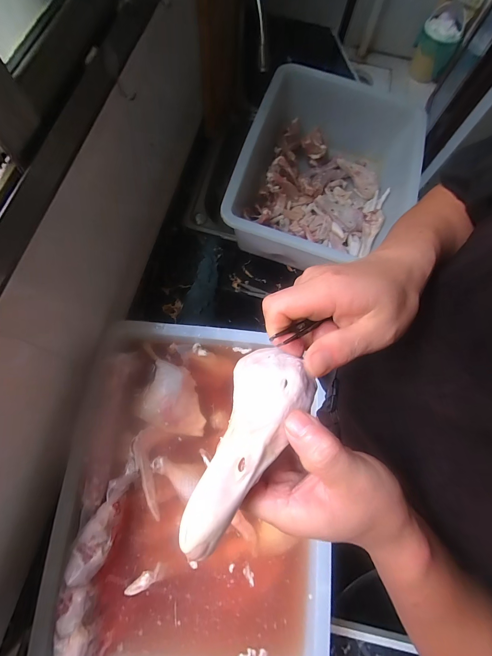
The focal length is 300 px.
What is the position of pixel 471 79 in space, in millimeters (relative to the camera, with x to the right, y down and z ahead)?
(681, -750, 908)

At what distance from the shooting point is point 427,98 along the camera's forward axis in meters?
1.277

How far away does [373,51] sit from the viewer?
130.3 centimetres

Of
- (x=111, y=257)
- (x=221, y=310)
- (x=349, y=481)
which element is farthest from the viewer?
(x=221, y=310)

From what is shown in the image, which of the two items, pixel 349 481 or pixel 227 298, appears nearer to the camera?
pixel 349 481

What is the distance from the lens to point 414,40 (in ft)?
3.951

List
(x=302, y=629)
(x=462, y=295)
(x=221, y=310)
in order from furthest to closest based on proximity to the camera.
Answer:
(x=221, y=310) > (x=302, y=629) > (x=462, y=295)

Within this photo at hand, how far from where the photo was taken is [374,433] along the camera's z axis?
0.288 metres

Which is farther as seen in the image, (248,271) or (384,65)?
(384,65)

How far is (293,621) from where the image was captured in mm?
425

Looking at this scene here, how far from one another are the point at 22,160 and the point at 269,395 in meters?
0.309

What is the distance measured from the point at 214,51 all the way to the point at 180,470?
0.804 m

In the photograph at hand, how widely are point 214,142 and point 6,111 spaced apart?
22.54 inches

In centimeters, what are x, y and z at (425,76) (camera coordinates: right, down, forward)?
(74.4, -104.2, 124.5)

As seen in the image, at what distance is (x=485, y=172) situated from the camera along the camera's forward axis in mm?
285

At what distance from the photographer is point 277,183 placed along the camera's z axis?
0.681 meters

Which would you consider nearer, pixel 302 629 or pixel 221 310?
pixel 302 629

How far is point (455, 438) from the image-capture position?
22.6cm

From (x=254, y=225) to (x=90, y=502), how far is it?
20.04 inches

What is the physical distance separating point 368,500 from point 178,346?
41.4 centimetres

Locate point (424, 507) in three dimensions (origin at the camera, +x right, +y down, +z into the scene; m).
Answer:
(0.142, 0.142, 0.239)

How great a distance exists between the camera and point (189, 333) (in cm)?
50.4

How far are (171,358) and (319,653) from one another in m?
0.467
